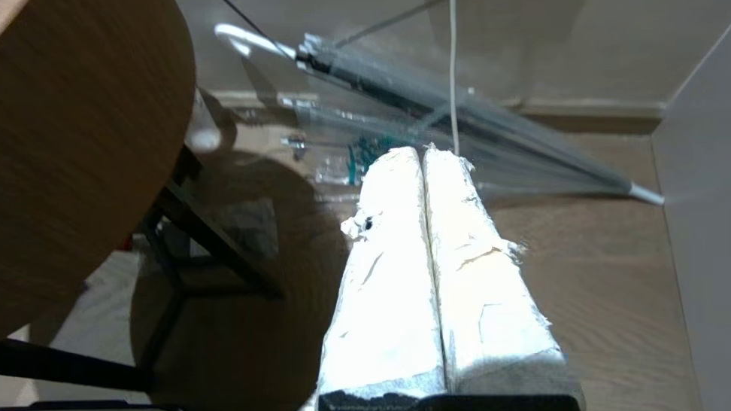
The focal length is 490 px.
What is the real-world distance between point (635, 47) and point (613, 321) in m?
0.390

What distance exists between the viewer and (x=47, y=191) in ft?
0.876

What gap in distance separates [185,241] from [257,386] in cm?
25.4

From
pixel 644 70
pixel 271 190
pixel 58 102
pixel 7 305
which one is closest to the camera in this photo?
pixel 58 102

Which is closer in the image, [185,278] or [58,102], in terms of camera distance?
[58,102]

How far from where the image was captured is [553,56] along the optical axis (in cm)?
68.3

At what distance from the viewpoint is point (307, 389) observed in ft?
2.303

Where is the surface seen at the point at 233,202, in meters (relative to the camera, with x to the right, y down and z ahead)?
(-0.221, -0.004, 0.819)

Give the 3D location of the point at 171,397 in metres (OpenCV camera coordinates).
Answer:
(-0.281, 0.278, 0.715)

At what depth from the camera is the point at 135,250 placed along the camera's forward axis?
31.38 inches

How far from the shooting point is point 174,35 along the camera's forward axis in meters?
0.361

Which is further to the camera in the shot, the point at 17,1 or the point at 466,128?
the point at 466,128

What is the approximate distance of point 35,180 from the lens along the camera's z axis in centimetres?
25.7

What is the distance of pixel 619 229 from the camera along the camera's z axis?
2.467 ft

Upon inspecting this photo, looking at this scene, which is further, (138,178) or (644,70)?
(644,70)

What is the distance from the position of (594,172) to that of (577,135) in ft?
0.366

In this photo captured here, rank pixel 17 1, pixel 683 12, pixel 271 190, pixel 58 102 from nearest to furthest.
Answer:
pixel 17 1
pixel 58 102
pixel 683 12
pixel 271 190

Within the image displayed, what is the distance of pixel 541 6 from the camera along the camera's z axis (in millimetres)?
598

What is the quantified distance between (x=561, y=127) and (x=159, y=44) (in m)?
0.688

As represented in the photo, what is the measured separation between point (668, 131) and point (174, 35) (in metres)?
0.733

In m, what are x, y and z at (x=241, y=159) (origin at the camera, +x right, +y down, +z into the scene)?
(-0.218, -0.081, 0.851)

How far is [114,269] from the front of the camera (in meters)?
0.786

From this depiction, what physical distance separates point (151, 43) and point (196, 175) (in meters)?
0.548
